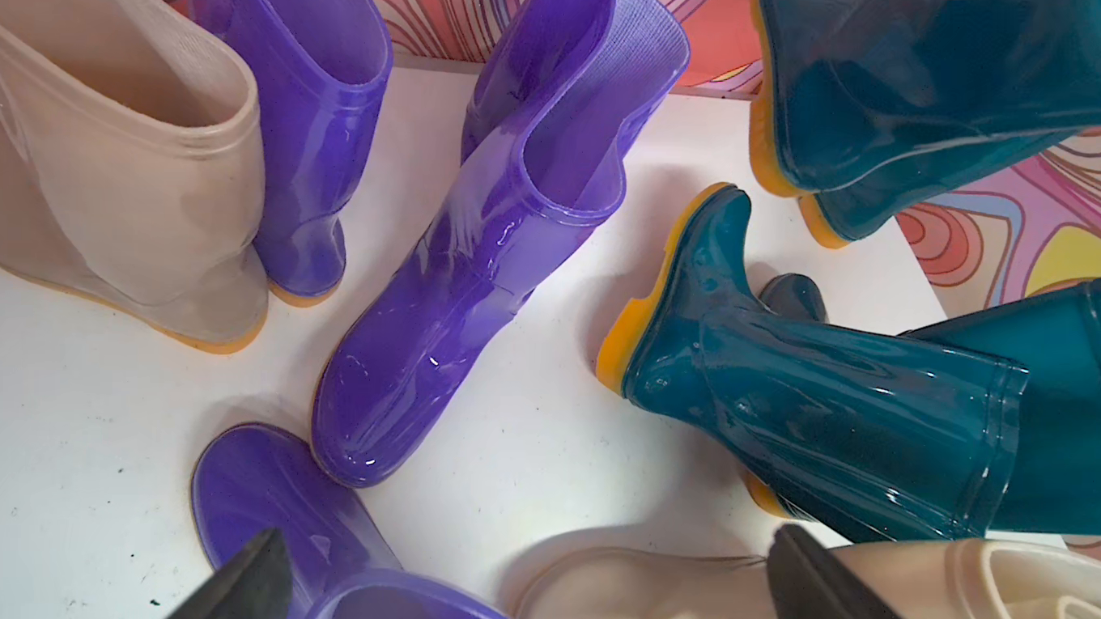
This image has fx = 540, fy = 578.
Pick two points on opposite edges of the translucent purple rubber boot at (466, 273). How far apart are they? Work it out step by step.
Physical size ~ 33.6 cm
Edges: (315, 454), (676, 23)
Size in pixels = sqrt((676 - 315)**2 + (454 - 23)**2) = 562 px
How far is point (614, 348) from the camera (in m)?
0.47
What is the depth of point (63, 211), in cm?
24.8
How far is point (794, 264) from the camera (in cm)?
65.8
